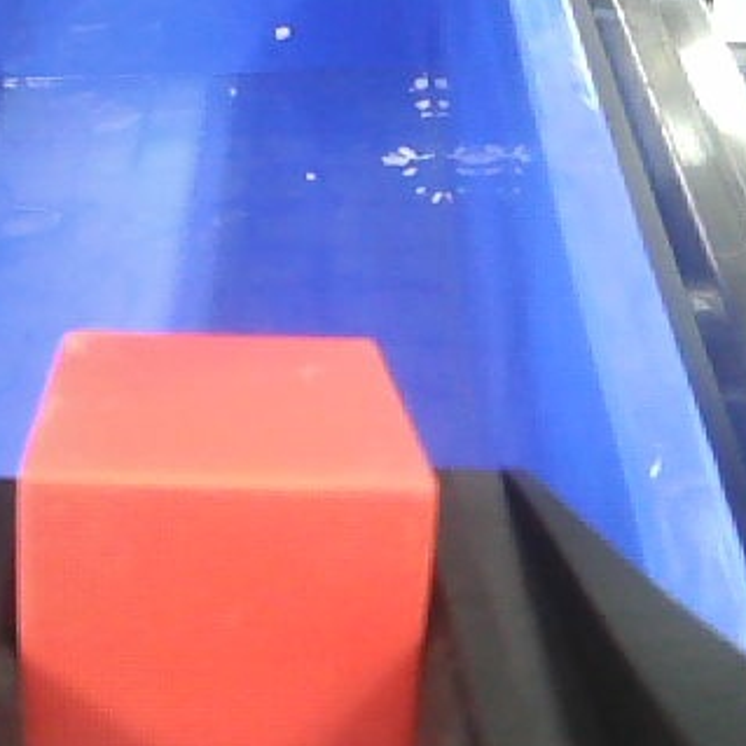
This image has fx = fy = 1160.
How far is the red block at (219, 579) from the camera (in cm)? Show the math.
True span ≈ 3.4 cm
Edges: (18, 576), (434, 584)
Apparent span = √((434 - 18)² + (584 - 576)²) = 416 px
Distance from the camera = focal length × true span / apparent span = 1160 × 3.4 / 416 = 9.5 cm
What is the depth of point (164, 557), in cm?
9.3
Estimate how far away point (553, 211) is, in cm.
29.5
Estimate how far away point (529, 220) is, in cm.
33.4
